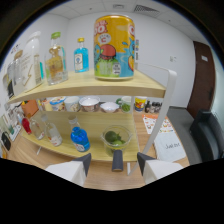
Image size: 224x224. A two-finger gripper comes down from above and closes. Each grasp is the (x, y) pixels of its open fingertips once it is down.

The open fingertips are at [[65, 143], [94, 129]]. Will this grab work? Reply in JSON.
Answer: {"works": false, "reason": "misses"}

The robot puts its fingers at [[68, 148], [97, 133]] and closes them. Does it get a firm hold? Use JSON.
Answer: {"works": false, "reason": "misses"}

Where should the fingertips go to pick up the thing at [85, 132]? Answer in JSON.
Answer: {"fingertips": [[62, 132], [89, 126]]}

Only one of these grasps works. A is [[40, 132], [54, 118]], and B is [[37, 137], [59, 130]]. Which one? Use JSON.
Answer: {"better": "A", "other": "misses"}

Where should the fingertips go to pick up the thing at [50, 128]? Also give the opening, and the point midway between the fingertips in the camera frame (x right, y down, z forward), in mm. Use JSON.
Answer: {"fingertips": [[39, 129], [57, 123]], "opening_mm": 59, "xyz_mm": [-160, 35, 172]}

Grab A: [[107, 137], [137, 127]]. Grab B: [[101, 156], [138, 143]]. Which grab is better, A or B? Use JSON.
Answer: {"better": "B", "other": "finger_hits_object"}

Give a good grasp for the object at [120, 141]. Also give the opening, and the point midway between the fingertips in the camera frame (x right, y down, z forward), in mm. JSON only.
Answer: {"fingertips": [[105, 154], [135, 146]], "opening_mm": 68, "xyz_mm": [19, 78, 167]}

